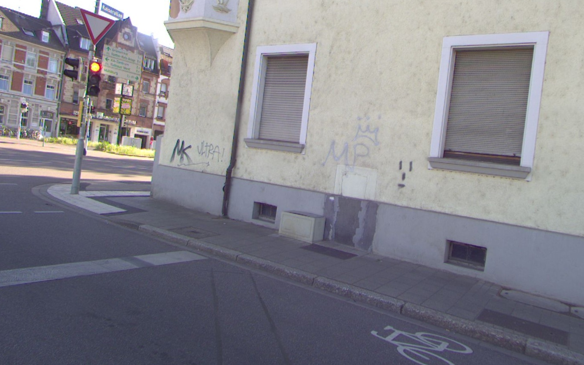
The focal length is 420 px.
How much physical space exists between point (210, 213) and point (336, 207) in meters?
3.19

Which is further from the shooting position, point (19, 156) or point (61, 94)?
point (61, 94)

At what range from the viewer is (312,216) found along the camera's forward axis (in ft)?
25.4

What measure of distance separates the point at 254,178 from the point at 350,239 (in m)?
2.58

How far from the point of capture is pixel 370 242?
23.6 feet

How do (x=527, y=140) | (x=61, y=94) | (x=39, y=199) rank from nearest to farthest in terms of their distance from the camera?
(x=527, y=140) < (x=39, y=199) < (x=61, y=94)

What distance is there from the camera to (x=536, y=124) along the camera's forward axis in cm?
575

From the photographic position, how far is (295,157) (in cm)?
827

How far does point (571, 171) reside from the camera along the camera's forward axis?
5500 millimetres

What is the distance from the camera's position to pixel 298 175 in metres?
8.22

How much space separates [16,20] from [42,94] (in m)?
9.38

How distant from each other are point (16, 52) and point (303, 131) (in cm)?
5705

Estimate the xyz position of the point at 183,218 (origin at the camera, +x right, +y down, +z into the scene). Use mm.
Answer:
(-2170, 687, 8774)

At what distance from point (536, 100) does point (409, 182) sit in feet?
7.32

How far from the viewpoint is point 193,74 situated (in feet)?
33.2

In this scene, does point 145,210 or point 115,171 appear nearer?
point 145,210

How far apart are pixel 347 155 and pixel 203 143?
3785 mm

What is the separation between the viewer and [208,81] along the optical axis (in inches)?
385

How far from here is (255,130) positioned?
8.96 meters

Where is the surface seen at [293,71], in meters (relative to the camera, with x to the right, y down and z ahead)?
(0.04, -2.20, 8.56)

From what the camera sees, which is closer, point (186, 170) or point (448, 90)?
point (448, 90)

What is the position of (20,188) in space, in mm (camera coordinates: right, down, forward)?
(-6563, 125, 10845)

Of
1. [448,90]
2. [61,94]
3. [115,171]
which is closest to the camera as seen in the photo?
[448,90]
